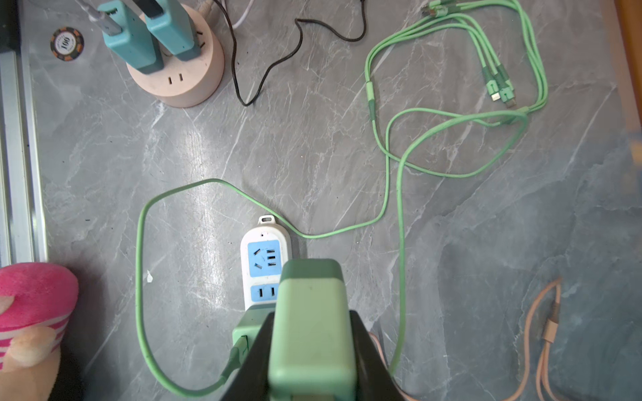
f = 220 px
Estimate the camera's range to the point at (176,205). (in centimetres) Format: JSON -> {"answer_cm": 27.2}
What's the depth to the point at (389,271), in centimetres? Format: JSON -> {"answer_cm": 26.2}
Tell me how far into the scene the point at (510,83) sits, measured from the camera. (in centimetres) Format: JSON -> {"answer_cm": 25.7}
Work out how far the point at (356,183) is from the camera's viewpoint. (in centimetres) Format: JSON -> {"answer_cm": 26.7}
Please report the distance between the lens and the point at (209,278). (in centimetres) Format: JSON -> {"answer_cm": 26.8}
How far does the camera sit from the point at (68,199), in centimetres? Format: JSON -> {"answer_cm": 27.6}
